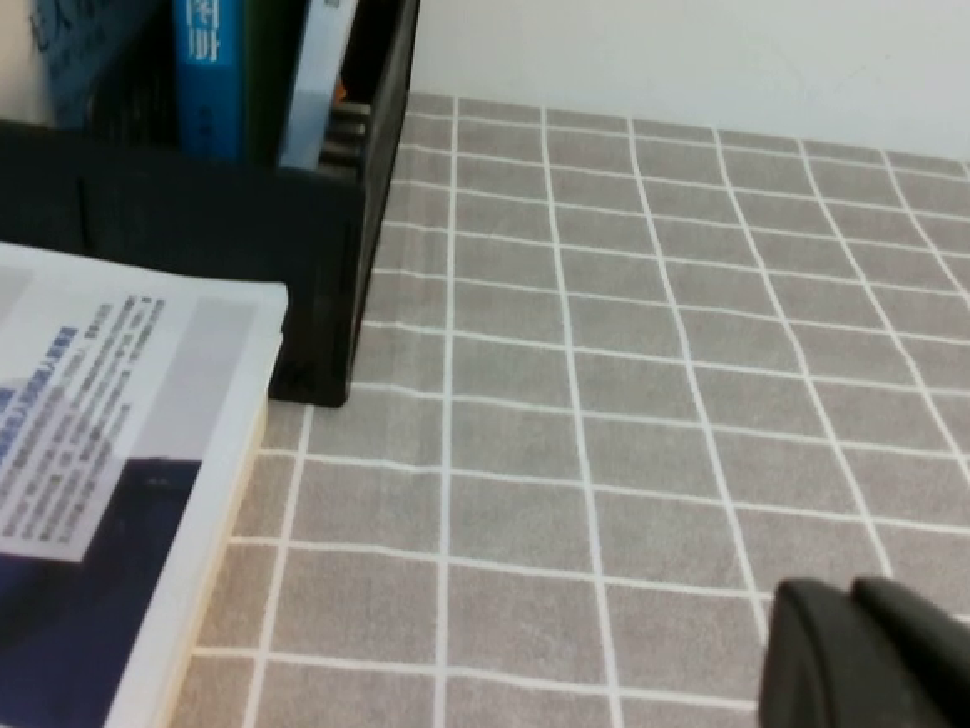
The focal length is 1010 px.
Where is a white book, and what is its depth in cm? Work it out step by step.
Position in the image: (315, 114)
Edge pixels: (300, 56), (341, 65)
Apparent size = √((341 − 300)² + (65 − 56)²) = 42 px
Actual size ≈ 1.4 cm
Distance = focal length × actual size ÷ apparent size = 1010 × 1.4 ÷ 42 = 33.7 cm
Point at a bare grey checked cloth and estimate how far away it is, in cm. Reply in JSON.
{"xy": [668, 367], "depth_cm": 40.9}
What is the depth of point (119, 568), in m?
0.243
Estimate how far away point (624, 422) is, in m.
0.379
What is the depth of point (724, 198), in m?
0.528
